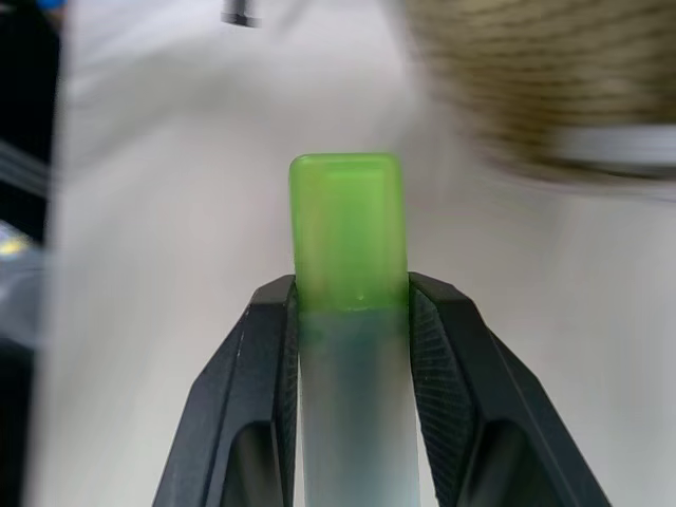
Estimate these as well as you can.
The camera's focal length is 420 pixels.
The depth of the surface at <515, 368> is 6cm.
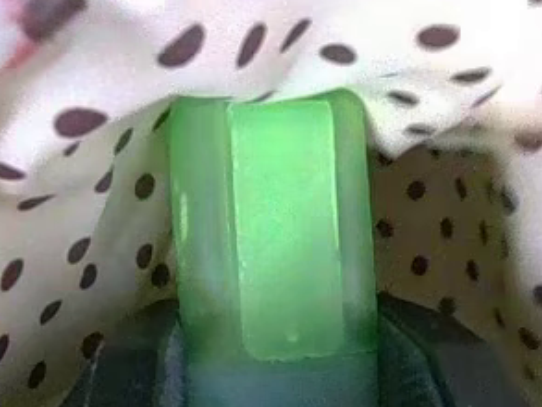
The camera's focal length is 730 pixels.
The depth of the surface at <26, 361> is 9cm.
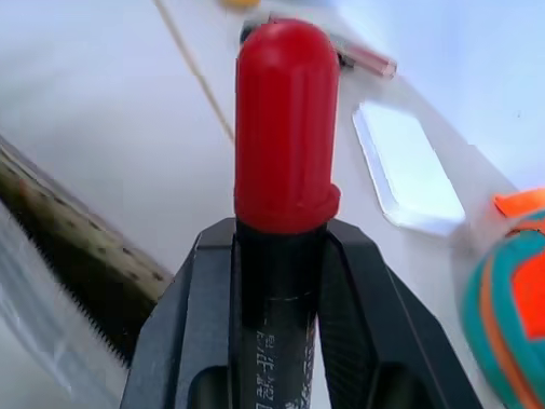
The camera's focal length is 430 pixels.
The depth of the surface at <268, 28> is 7cm.
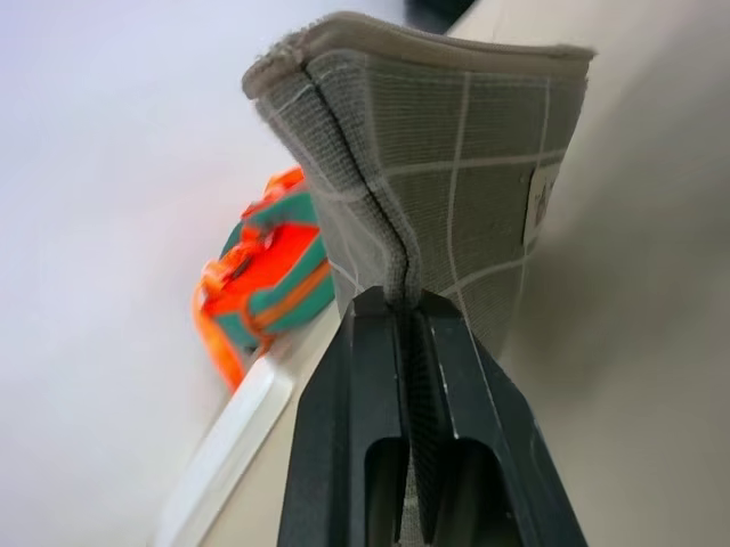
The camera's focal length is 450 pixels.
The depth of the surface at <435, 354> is 7cm.
